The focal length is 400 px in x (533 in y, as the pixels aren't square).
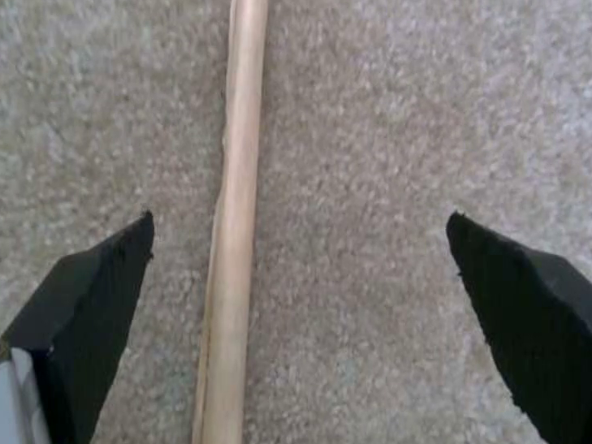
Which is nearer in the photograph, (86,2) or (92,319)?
(92,319)

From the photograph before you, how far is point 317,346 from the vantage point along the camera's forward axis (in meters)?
0.153

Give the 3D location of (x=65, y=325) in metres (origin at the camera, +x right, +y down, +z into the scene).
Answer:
(-0.046, 0.015, 0.074)

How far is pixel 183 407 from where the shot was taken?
0.142m

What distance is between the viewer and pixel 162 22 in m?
0.162

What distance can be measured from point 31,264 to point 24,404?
0.296 ft

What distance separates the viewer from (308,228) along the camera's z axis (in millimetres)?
159

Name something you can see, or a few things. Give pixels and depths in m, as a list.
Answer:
- wooden stick [236,227]: 0.143 m

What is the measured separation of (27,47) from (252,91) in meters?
0.091

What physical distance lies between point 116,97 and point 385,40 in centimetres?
11.5

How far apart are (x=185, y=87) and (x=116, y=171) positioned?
38mm

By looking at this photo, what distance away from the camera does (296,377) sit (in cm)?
15.1

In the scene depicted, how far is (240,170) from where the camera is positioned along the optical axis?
0.483 feet

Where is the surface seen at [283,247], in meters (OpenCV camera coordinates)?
(-0.006, 0.008, 0.156)

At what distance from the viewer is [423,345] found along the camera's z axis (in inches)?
6.36

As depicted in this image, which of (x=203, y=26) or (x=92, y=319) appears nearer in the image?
(x=92, y=319)

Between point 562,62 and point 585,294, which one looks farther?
point 562,62

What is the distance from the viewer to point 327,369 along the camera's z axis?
0.153 meters
